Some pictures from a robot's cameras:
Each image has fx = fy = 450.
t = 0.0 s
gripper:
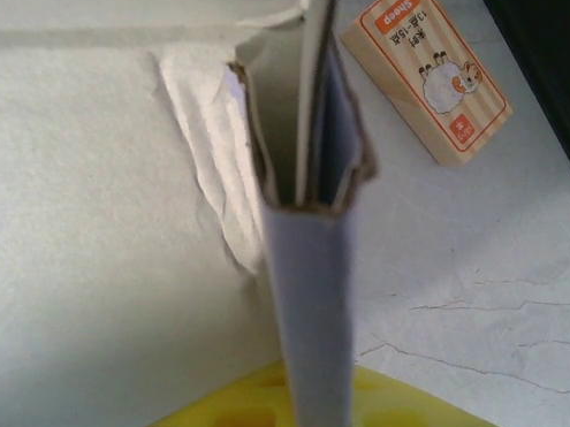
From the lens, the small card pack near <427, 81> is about 144 millimeters away.
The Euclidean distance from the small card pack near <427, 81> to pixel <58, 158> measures 113 millimeters.
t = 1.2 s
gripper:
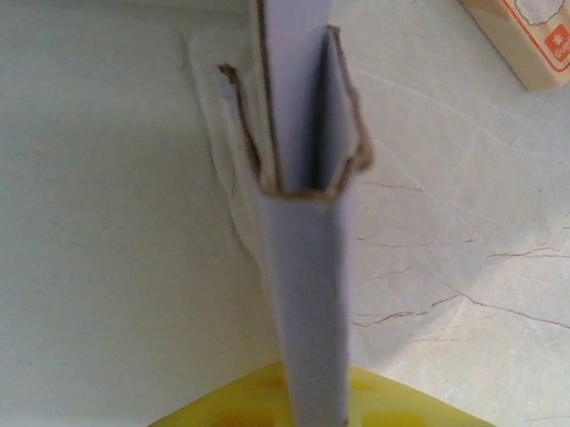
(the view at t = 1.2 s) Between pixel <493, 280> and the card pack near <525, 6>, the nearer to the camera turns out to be the card pack near <525, 6>.
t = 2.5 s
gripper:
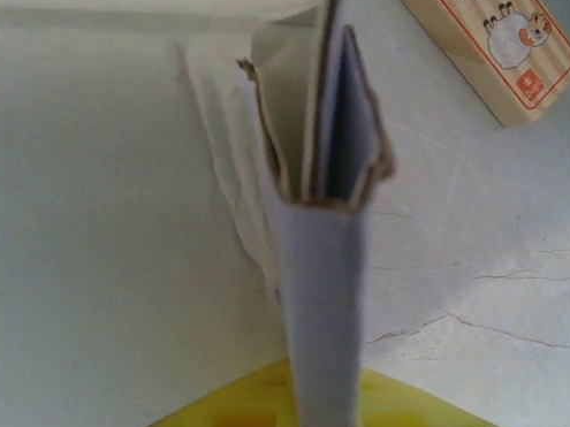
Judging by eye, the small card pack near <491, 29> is 133 millimeters from the camera.
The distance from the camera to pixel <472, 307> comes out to 152 millimeters.
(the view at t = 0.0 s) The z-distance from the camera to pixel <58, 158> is 127 millimeters.
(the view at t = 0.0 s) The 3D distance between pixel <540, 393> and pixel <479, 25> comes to 147 millimeters.
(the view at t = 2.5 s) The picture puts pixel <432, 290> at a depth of 149 millimeters.
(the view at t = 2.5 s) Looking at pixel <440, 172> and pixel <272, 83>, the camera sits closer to pixel <272, 83>.
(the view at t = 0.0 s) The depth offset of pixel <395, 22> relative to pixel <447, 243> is -23 millimeters.
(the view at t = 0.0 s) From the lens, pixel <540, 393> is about 175 millimeters away.
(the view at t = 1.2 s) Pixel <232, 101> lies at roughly 124 millimeters from the camera.
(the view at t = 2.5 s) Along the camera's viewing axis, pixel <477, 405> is 154 millimeters out.
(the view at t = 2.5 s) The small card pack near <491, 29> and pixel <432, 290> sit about 84 millimeters from each other.
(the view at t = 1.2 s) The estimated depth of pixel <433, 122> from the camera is 133 millimeters.
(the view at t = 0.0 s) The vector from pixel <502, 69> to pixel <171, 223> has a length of 135 millimeters.
